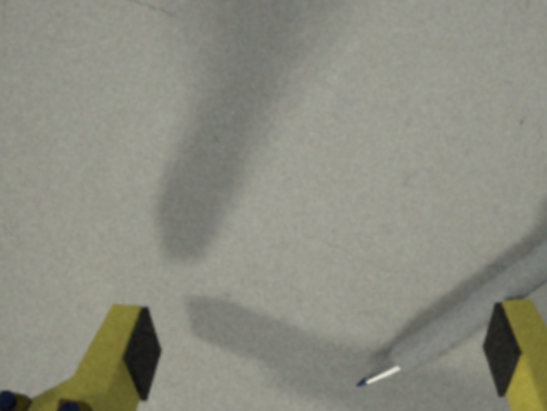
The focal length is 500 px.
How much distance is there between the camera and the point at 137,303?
0.129 metres

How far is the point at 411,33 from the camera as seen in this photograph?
8.8 cm

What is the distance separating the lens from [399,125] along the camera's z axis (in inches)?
3.84

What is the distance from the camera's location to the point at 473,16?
85 millimetres

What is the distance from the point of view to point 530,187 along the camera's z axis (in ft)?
0.335

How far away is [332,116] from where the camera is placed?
0.322 feet

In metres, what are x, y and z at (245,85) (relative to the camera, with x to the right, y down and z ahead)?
(-0.006, -0.024, 0.096)

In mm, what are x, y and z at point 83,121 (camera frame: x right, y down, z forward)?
(-42, -18, 103)

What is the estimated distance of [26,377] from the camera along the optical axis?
6.12 inches

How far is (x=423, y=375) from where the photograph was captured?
13.7 cm
